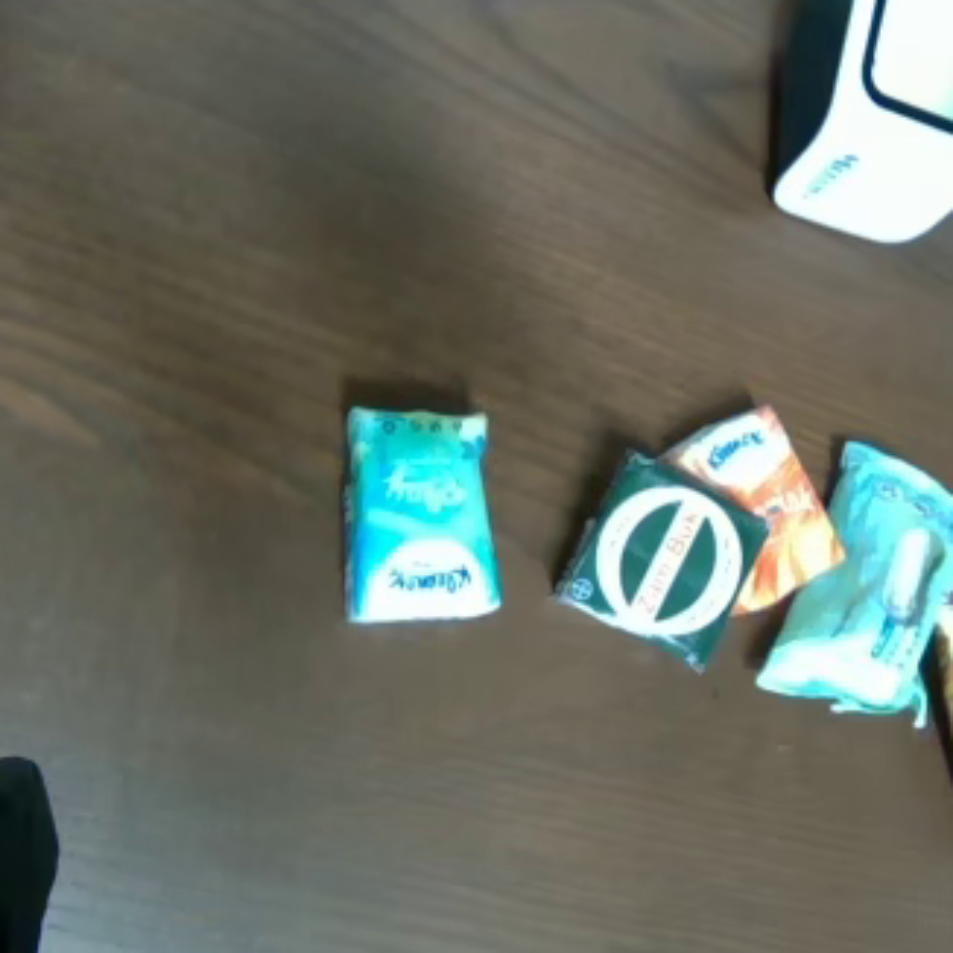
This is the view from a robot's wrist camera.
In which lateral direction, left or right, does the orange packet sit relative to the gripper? right
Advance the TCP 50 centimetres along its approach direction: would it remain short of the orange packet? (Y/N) N
